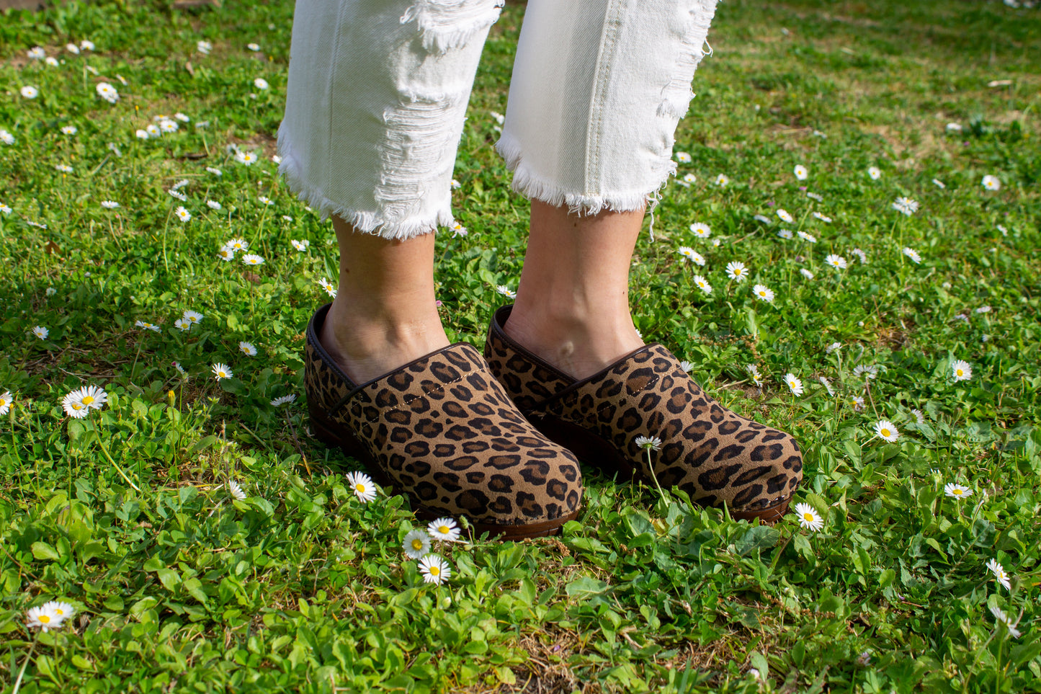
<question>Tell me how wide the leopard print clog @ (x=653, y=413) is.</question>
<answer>Approx. 83 mm.</answer>
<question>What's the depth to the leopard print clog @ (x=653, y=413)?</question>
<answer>Approx. 690 mm.</answer>
